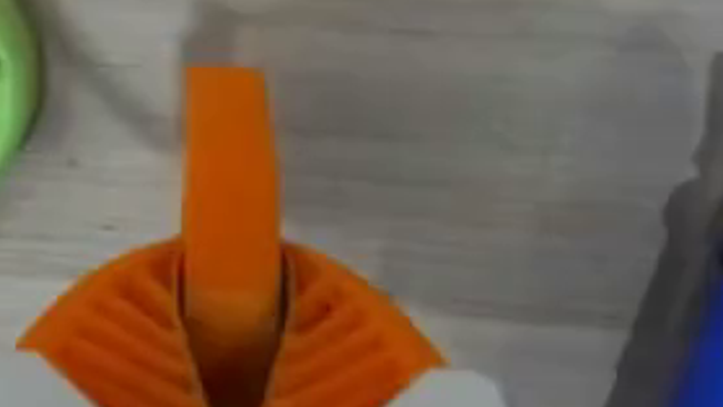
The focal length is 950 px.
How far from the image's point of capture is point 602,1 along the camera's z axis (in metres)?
0.269

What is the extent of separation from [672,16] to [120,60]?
0.151 meters

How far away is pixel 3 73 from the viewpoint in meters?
0.245

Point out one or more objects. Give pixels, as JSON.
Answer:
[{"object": "wedge", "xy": [234, 203]}]

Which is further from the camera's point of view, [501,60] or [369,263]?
[369,263]

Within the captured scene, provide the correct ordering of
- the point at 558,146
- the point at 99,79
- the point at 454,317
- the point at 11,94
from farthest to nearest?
1. the point at 454,317
2. the point at 558,146
3. the point at 99,79
4. the point at 11,94

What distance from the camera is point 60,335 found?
0.167m

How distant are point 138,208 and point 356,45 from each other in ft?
0.276

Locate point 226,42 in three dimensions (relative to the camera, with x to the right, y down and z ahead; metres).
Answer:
(-0.038, -0.045, 0.266)

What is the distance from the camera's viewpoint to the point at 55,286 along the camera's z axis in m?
0.301

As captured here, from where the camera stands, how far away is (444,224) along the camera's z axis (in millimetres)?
300

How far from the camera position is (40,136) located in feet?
0.904

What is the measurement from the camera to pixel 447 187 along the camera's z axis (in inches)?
11.56

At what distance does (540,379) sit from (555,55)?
0.115 metres

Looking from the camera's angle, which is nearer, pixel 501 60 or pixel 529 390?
pixel 501 60

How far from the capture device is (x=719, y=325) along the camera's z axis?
28.9 cm

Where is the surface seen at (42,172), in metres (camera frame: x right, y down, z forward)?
(-0.098, -0.010, 0.281)

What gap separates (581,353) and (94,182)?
16.9cm
